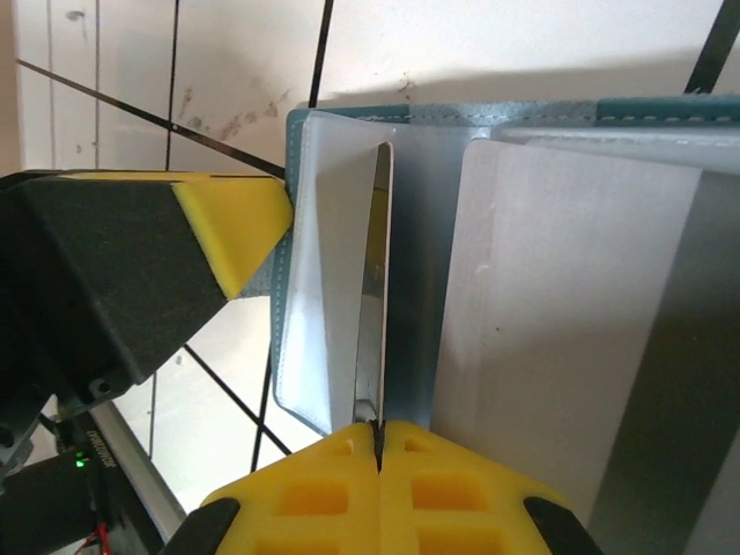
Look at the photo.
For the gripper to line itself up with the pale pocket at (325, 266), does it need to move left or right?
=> Left
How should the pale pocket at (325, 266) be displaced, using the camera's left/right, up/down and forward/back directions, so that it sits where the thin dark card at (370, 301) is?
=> Right by 0.013 m, down by 0.009 m, back by 0.019 m
